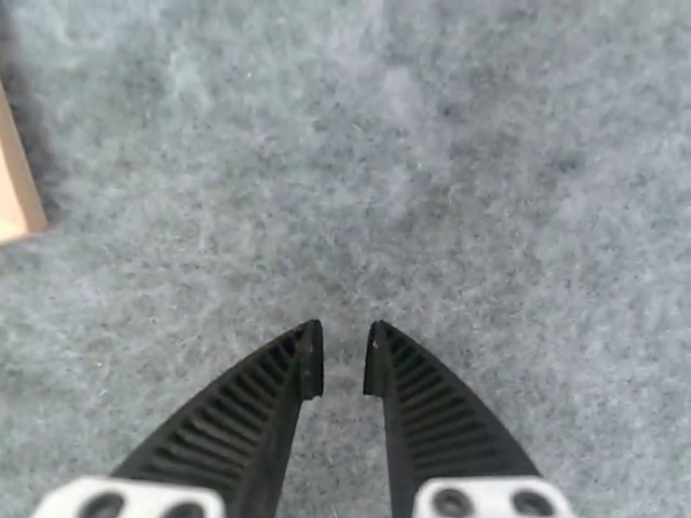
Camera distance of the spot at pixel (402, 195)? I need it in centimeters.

13.3 cm

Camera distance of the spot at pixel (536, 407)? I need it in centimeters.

14.3 cm

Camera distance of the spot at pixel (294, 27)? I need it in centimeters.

12.6 cm

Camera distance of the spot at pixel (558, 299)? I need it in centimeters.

14.1 cm

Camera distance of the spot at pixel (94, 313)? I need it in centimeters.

12.8 cm

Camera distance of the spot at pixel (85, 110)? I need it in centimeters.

12.3 cm

